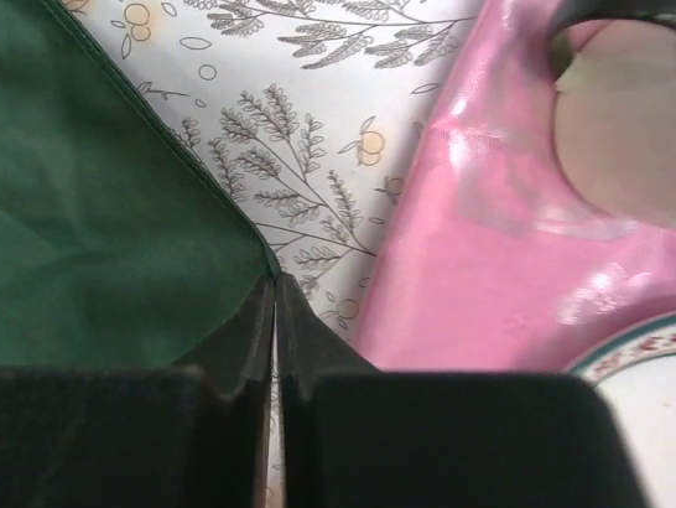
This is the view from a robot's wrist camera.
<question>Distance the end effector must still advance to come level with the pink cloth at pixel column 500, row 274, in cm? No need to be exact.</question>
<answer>3 centimetres</answer>
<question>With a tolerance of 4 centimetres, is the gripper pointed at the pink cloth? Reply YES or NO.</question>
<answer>NO</answer>
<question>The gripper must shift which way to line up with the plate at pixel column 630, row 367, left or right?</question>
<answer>right</answer>
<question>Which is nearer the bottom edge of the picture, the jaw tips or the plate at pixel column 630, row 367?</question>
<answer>the plate at pixel column 630, row 367</answer>
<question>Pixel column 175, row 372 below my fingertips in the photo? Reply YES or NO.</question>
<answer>YES</answer>
